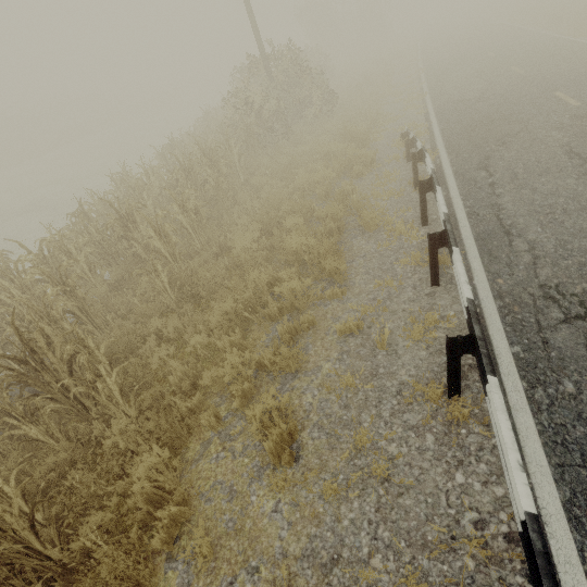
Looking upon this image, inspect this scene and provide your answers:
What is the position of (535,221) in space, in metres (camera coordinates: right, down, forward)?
(4.09, -1.22, 5.61)

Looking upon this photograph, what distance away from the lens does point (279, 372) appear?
4.96 m

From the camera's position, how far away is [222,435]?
14.6ft

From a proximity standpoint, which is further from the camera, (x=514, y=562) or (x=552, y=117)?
(x=552, y=117)

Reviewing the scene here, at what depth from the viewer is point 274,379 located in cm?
488

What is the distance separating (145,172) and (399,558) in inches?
455

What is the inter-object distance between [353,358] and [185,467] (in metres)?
2.49

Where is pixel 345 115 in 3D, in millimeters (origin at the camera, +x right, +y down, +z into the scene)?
(2262, -7699, 14745)

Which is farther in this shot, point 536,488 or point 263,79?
point 263,79

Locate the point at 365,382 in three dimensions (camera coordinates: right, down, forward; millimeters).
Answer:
(929, 1121, 4402)

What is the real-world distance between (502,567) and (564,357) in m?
2.19

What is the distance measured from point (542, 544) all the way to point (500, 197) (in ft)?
20.5

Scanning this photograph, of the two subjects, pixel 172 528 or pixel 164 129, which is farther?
pixel 164 129

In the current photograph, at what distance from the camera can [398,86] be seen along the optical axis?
61.8ft

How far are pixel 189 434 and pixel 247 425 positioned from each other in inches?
34.8

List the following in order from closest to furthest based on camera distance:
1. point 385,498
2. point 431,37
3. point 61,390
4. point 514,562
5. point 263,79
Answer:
point 514,562
point 385,498
point 61,390
point 263,79
point 431,37

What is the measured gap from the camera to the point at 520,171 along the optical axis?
23.3 feet

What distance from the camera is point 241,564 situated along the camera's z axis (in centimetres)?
328

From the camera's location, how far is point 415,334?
4.64m

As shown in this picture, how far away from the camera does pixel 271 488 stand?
3.67 m

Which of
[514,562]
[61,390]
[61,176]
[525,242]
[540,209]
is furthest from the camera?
[61,176]

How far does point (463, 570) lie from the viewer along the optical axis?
8.81 feet
